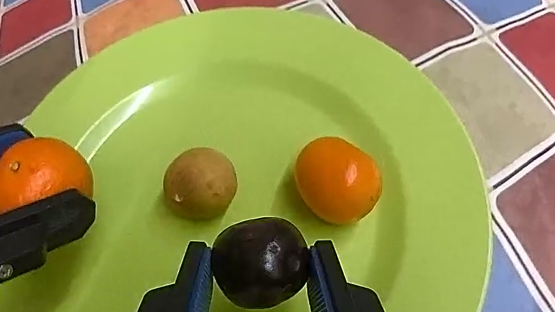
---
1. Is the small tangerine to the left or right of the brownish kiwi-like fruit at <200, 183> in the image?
right
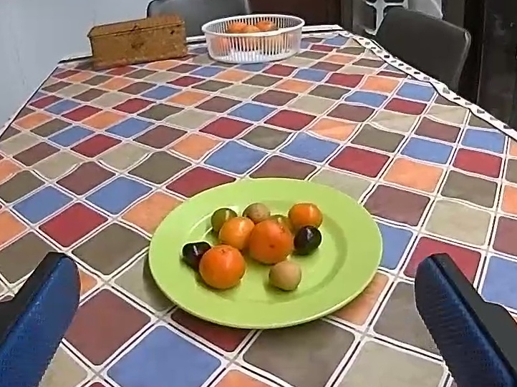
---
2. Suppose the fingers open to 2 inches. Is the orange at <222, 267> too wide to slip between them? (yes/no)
no
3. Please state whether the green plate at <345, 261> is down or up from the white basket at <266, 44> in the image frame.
down
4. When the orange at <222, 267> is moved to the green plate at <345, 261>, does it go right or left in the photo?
right
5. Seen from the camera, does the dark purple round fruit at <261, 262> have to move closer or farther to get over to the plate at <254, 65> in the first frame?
farther
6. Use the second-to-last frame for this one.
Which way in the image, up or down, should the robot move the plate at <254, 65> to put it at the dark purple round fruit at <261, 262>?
down
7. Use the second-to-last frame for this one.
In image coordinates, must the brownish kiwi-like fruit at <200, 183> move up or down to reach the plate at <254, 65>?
up
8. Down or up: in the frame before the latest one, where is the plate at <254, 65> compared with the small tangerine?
up
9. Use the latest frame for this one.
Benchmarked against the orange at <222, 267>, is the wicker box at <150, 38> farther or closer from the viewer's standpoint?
farther
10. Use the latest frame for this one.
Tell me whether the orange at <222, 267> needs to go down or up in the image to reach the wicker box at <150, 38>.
up
